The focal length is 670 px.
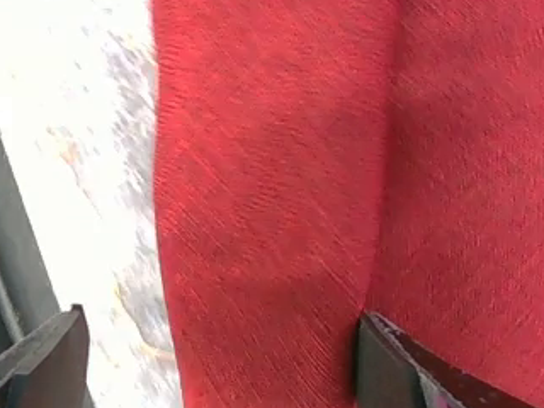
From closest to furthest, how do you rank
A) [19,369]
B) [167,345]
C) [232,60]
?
[19,369]
[232,60]
[167,345]

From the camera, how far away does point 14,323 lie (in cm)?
19.1

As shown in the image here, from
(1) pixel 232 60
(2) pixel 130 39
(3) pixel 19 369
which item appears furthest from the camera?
(2) pixel 130 39

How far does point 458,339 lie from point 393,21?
0.091m

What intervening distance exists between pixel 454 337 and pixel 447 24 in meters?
0.085

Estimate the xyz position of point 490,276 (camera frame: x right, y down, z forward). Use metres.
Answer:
(0.060, 0.020, 0.188)

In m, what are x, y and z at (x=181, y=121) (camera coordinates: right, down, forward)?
(-0.021, -0.019, 0.153)

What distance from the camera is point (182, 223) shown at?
6.19 inches

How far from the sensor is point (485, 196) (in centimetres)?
18.2

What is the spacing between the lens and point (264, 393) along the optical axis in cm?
16.2

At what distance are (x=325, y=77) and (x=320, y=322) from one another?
5.7cm

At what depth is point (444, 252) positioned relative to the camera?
0.187 metres

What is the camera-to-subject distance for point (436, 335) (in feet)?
0.624

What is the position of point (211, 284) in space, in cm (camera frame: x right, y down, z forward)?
(-1.5, 1.9, 15.8)

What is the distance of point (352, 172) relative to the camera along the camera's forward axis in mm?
157

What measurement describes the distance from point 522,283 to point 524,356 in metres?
0.022

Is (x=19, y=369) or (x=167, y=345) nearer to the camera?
(x=19, y=369)

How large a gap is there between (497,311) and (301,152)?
0.080 metres

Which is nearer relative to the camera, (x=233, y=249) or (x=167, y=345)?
(x=233, y=249)

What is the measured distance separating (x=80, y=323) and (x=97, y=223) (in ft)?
0.146

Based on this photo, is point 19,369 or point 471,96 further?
point 471,96

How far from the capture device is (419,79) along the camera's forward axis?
17.4cm

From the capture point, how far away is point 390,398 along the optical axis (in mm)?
116
